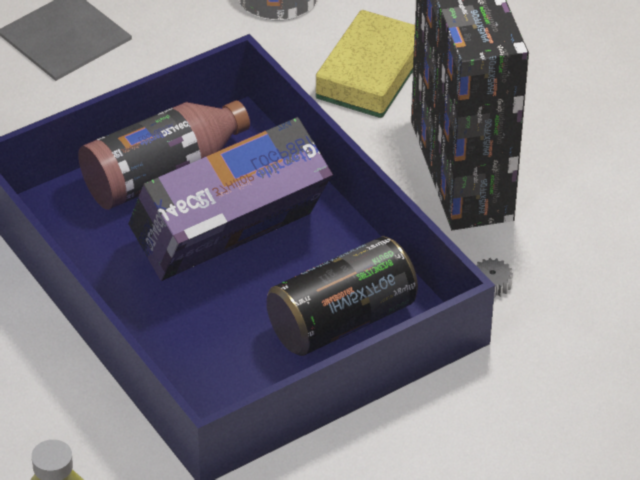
### Between the can at (342, 295) and the box at (229, 198), how far is it in m? Return JSON.
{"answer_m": 0.14}

### What's the range from the camera to the sponge at (368, 64) in m? Return JSON.
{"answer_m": 2.41}

### Let me check the distance from the bottle at (156, 149) to the sponge at (368, 64). (in m) Return JSON.
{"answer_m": 0.25}

### How far is the bottle at (156, 149) from me, looking through this camera in m? Return JSON.
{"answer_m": 2.28}

### Give the 3D distance separating point (137, 473) and point (371, 224). (in m) Return JSON.
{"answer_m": 0.36}

### What distance is there between point (445, 126) and point (365, 105) in m? Return JSON.
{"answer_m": 0.17}

